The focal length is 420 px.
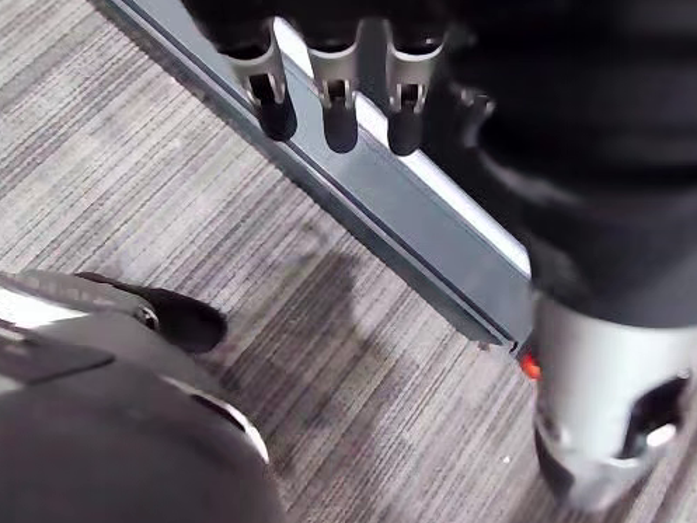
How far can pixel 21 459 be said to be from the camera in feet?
0.510

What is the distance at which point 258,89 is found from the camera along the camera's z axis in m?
0.150

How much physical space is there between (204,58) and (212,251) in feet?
0.755

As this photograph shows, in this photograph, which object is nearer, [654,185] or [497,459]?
[654,185]

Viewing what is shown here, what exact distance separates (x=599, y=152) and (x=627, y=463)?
91 mm

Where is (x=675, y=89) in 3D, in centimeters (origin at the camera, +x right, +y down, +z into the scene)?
(4.0, -2.1, 4.8)

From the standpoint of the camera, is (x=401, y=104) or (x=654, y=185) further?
(x=401, y=104)

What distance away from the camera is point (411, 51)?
13.0 cm

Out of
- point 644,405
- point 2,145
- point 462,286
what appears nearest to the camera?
point 644,405

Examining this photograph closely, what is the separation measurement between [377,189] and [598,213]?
0.396m

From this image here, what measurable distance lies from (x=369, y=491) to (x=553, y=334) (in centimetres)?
54.7

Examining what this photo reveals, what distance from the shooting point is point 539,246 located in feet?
0.252

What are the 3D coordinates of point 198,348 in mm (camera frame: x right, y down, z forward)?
(-181, 105, 542)

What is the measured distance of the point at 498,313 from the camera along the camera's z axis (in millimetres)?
452

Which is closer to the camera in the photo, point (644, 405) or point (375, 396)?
point (644, 405)

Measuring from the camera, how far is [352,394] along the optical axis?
56.9 cm

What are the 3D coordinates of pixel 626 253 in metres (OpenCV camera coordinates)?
(0.046, -0.001, 0.066)

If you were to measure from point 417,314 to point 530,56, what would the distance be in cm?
55.1

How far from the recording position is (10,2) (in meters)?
0.552

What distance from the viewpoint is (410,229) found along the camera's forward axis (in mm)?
452

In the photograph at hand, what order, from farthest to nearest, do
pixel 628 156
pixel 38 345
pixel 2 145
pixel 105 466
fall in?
pixel 2 145 > pixel 38 345 > pixel 105 466 > pixel 628 156

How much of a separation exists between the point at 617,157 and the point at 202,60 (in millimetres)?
469

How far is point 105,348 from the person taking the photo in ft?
0.934
